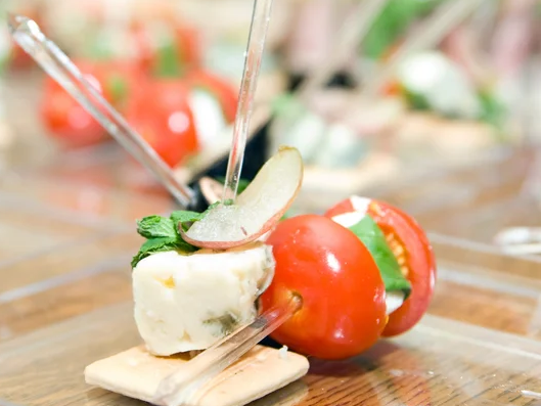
<question>What's the depth of the transparent plastic pick @ [256, 40] in this frame in meters?</question>
<answer>Around 0.375 m.</answer>
<question>So how far away from us is the cherry tomato @ [325, 288] in this picture in meters?</question>
<answer>Approximately 0.377 m.</answer>
<question>Please tell me the depth of the square cracker @ [214, 393] as seen from the camera. Report lengths in meters.</question>
<answer>Its depth is about 0.358 m.</answer>
<question>does the surface at [395, 240] exceed 0.2 m in distance from the camera</question>
<answer>Yes.</answer>
